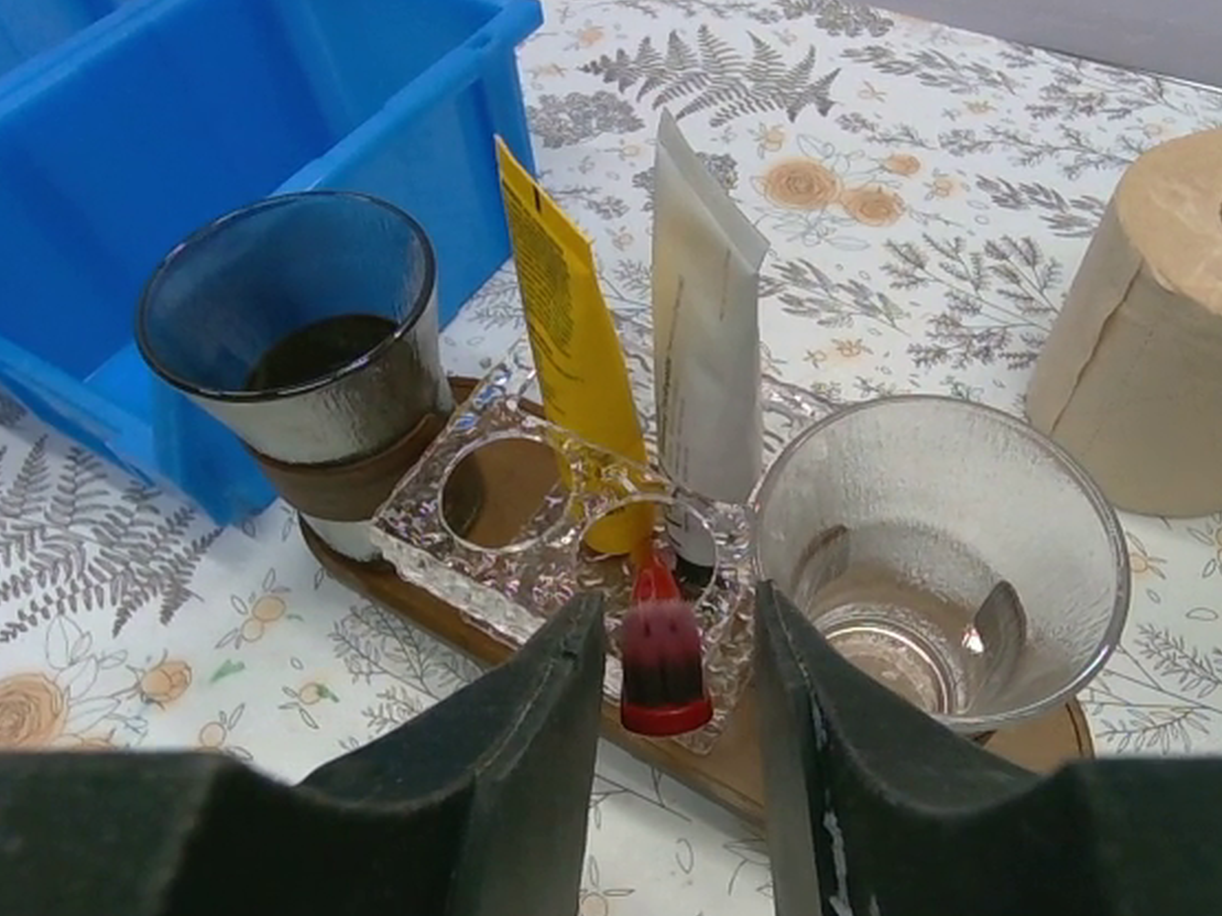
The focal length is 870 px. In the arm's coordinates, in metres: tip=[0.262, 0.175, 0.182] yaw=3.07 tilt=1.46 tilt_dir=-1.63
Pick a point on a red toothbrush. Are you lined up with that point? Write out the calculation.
Red toothbrush: pixel (668, 701)
Spot straight below the gripper: (704, 837)
Gap right in the image ~ -0.001 m
Gap up in the image ~ -0.019 m (measured parallel to the ground, though from here the point appears above the landing spot)
Image right, in the arm's axes = (cos(yaw), sin(yaw)) = (cos(3.07), sin(3.07)) = (-0.997, 0.072)
Image up, in the arm's axes = (-sin(yaw), cos(yaw)) = (-0.072, -0.997)
Move = gap right * image right + gap up * image up = -0.001 * (-0.997, 0.072) + (-0.019) * (-0.072, -0.997) = (0.002, 0.019) m
Goal = tip + move = (0.262, 0.175) + (0.002, 0.019) = (0.264, 0.194) m
Distance to move = sqrt(0.002**2 + 0.019**2) = 0.019 m
Lined up (within 0.02 m)? 0.019 < 0.02, so yes
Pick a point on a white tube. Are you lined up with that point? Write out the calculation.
White tube: pixel (707, 247)
Spot straight below the gripper: (704, 837)
Gap right in the image ~ 0.007 m
Gap up in the image ~ 0.077 m
Image right, in the arm's axes = (cos(yaw), sin(yaw)) = (cos(3.07), sin(3.07)) = (-0.997, 0.072)
Image up, in the arm's axes = (-sin(yaw), cos(yaw)) = (-0.072, -0.997)
Move = gap right * image right + gap up * image up = 0.007 * (-0.997, 0.072) + 0.077 * (-0.072, -0.997) = (-0.013, -0.076) m
Goal = tip + move = (0.262, 0.175) + (-0.013, -0.076) = (0.249, 0.099) m
Distance to move = sqrt((-0.013)**2 + (-0.076)**2) = 0.077 m
Lined up (within 0.02 m)? 0.077 >= 0.02, so no
